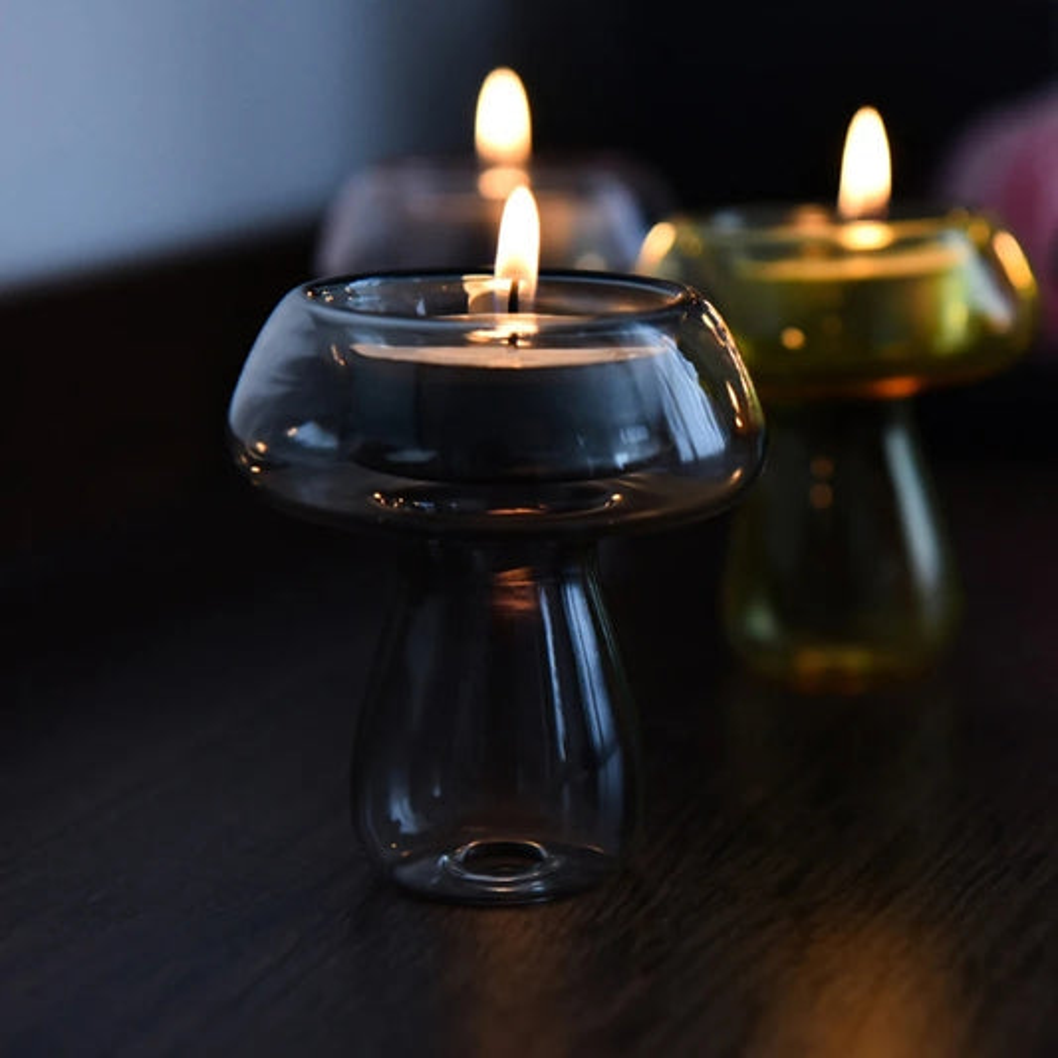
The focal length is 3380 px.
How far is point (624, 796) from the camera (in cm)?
44.8
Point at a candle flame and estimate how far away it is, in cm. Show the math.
Location: (519, 245)
Endpoints: (519, 187), (521, 308)
Size in the image = sqrt((521 - 519)^2 + (308 - 187)^2) = 121 px
True size: about 1.6 cm
Depth = focal length * true size / size in the image = 3380 * 1.6 / 121 = 44.7 cm
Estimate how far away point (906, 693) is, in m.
0.539
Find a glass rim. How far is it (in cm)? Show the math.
Location: (548, 284)
Endpoints: (290, 292), (703, 300)
Size in the image = sqrt((703 - 290)^2 + (300 - 292)^2) = 413 px
True size: about 5.3 cm
Depth = focal length * true size / size in the image = 3380 * 5.3 / 413 = 43.4 cm
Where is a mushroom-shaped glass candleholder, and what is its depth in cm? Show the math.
Location: (499, 540)
Endpoints: (493, 278), (499, 898)
Size in the image = sqrt((499 - 493)^2 + (898 - 278)^2) = 620 px
True size: about 7.8 cm
Depth = focal length * true size / size in the image = 3380 * 7.8 / 620 = 42.5 cm
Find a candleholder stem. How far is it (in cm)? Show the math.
Location: (499, 727)
Endpoints: (487, 902), (511, 544)
Size in the image = sqrt((511 - 487)^2 + (902 - 544)^2) = 359 px
True size: about 4.7 cm
Depth = focal length * true size / size in the image = 3380 * 4.7 / 359 = 44.3 cm
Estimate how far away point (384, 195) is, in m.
0.650
